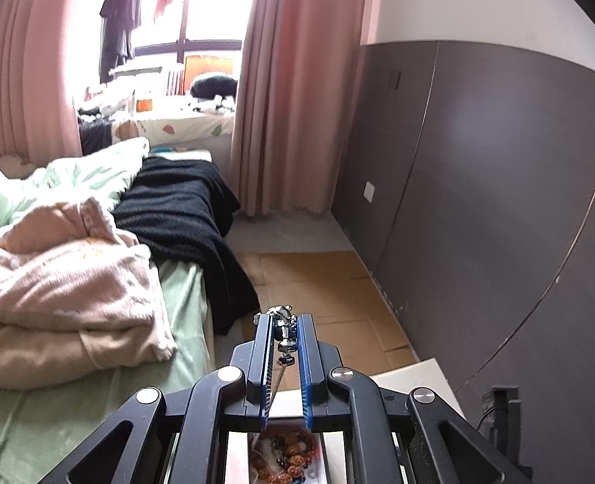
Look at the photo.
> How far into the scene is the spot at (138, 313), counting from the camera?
38.6 cm
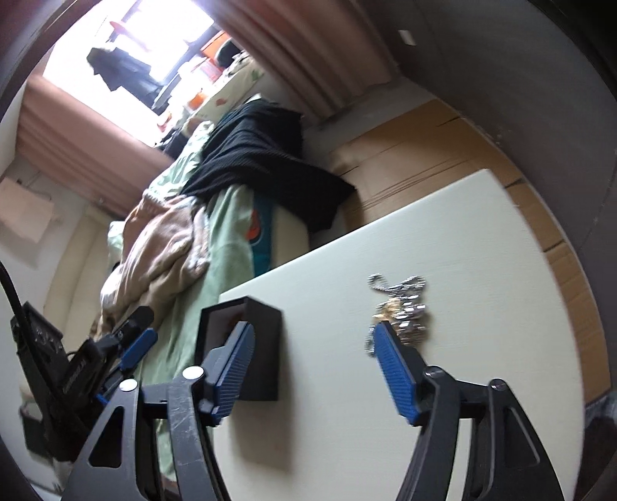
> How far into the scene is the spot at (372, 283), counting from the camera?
22.7 cm
